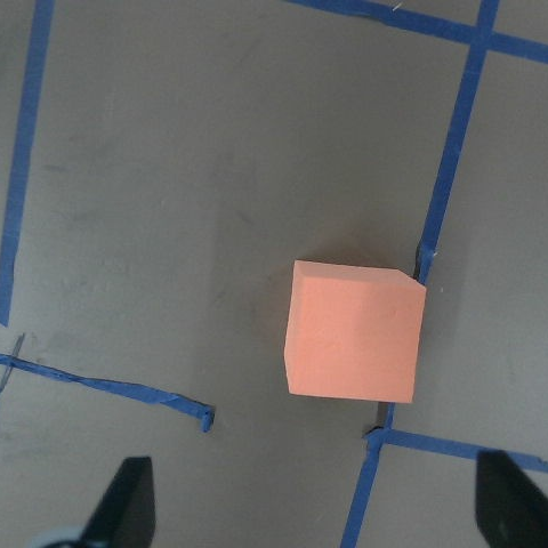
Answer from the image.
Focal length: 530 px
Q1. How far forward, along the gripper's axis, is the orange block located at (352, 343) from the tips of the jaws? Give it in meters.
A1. 0.100

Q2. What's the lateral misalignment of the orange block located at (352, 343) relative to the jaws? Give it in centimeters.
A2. right by 2.7

